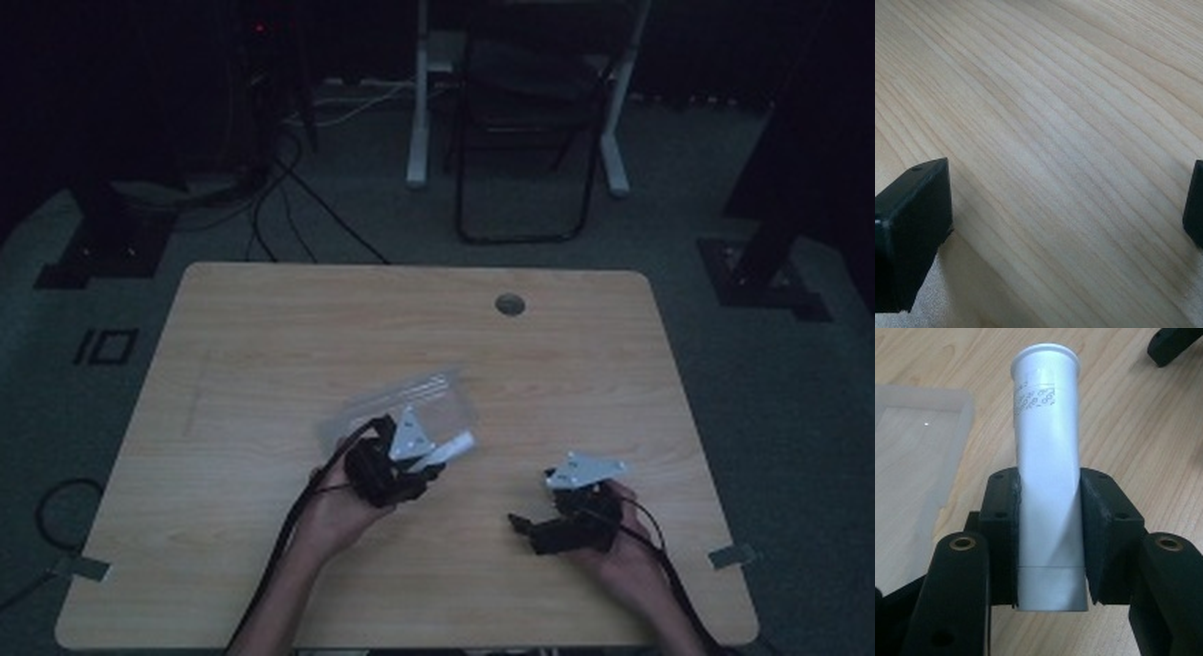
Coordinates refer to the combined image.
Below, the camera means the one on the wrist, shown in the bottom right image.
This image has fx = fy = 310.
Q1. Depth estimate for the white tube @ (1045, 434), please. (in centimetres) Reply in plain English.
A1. From where the picture was taken, the white tube @ (1045, 434) is about 9.7 centimetres away.

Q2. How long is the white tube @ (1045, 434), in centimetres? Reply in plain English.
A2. The object referred to as the white tube @ (1045, 434) is roughly 8.6 centimetres long.

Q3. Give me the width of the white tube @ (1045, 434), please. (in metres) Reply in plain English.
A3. The white tube @ (1045, 434) measures 0.018 metres across.

